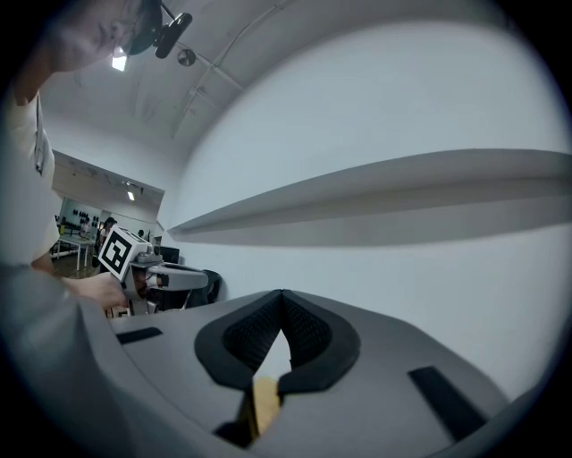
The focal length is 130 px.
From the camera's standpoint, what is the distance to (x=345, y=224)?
15.86 inches

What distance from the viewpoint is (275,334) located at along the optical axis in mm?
92

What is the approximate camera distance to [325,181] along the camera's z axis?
12.72 inches

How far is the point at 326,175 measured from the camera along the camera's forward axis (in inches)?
11.74

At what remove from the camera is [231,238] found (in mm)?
789

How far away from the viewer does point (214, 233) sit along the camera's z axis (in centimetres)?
96.0

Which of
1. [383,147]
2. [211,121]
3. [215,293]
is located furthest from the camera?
[211,121]

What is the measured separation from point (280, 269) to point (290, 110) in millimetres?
654

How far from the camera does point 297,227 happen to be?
51.3 cm

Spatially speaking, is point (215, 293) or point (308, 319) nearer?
point (308, 319)

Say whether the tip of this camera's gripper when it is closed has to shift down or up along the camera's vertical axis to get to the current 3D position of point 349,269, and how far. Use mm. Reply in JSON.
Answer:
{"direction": "down", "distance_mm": 79}

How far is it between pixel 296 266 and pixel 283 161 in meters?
0.359

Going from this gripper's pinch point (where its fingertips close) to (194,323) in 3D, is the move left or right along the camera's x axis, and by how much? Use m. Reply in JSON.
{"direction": "left", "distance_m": 0.039}

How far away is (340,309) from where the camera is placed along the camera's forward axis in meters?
0.072

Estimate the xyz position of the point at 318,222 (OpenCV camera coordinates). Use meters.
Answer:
(0.122, -0.010, 0.462)

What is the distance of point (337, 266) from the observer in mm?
389

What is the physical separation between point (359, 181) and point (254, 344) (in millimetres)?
366

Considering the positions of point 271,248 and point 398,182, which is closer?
point 398,182

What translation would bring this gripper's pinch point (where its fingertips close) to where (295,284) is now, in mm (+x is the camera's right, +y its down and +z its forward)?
(49, 160, 355)

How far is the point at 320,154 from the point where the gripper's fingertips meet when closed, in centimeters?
32.7

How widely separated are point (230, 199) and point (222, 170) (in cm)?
27.7

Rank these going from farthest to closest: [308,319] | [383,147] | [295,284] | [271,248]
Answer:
[271,248]
[295,284]
[383,147]
[308,319]

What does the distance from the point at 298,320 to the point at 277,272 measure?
0.459 meters

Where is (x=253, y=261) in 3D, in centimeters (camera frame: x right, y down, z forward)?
(-14.4, 17.5, 62.2)

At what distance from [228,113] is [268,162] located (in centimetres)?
142.5

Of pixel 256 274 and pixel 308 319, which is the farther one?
pixel 256 274

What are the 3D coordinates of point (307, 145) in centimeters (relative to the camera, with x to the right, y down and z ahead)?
(6.7, -22.9, 35.1)
